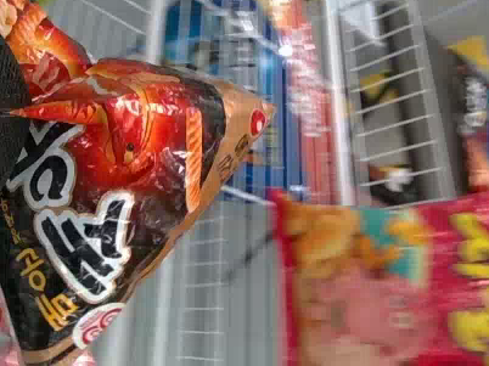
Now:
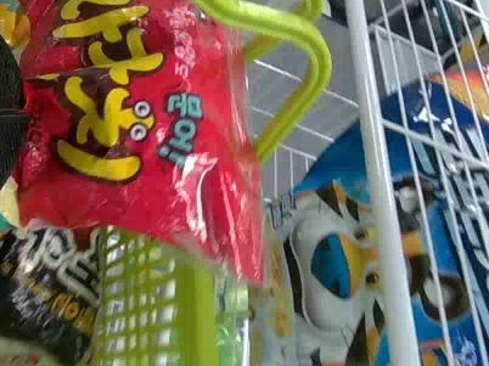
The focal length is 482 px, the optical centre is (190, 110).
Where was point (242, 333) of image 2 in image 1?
hidden
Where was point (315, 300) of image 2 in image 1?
hidden
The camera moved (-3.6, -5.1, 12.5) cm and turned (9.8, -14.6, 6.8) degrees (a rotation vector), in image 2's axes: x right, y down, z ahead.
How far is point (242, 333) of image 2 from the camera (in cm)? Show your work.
Same point in image 1: hidden, so can't triangulate
Estimated depth ≈ 72.0 cm
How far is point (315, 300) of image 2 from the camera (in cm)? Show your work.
Same point in image 1: hidden, so can't triangulate
Estimated depth ≈ 41.4 cm
